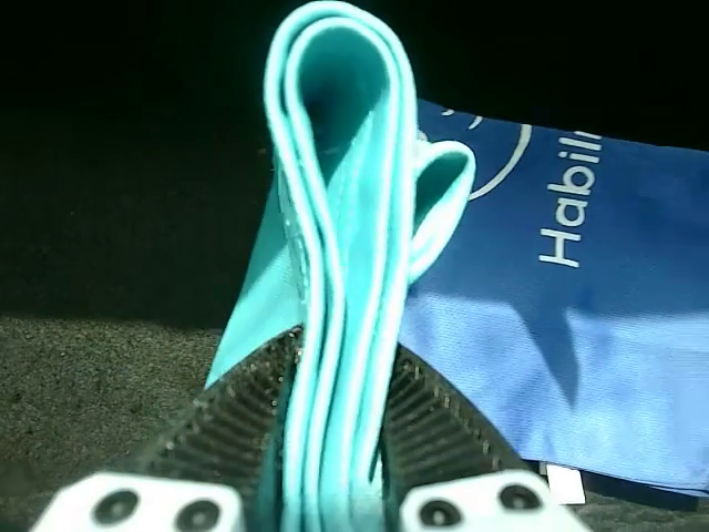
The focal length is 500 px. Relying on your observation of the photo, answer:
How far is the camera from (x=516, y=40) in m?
0.290

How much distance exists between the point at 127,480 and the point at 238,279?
188 mm

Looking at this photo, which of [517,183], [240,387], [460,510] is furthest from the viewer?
[517,183]

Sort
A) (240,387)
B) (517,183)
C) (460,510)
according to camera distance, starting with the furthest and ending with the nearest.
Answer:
(517,183)
(240,387)
(460,510)

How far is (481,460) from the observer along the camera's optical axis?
0.088m

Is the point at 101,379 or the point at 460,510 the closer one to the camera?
the point at 460,510

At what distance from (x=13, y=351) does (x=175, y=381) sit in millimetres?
81

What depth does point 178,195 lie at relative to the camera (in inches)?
10.51

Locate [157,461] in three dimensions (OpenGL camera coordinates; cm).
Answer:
(-3.5, -3.3, -8.4)

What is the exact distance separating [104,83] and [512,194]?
226 mm

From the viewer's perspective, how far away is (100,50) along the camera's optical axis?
278 mm

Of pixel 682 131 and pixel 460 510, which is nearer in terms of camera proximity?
pixel 460 510

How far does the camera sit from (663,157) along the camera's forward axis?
0.816ft

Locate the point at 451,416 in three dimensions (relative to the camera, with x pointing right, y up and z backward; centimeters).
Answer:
(1.7, -3.0, -9.9)

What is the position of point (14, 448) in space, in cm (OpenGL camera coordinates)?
(-17.2, -8.9, -24.3)

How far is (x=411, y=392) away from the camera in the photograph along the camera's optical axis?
0.106 meters

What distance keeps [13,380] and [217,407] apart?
21.0cm

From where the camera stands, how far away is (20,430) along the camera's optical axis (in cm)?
24.4

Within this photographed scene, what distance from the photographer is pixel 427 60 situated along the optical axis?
28.4 cm

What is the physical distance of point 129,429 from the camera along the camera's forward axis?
24.8 cm

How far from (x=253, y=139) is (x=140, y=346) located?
12.4cm

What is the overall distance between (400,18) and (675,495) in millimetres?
294

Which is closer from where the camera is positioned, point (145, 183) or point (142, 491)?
point (142, 491)
